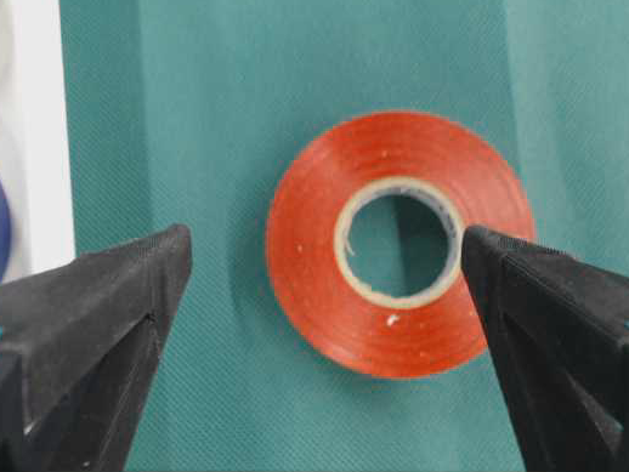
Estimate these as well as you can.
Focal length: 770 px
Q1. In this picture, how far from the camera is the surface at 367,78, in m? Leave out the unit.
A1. 0.238

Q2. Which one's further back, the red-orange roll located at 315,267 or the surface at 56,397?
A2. red-orange roll located at 315,267

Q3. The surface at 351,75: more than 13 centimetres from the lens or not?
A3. yes

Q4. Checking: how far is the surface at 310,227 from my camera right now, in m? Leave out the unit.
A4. 0.216

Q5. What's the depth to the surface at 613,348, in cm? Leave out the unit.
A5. 9.6

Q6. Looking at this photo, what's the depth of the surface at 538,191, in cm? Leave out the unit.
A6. 23.4

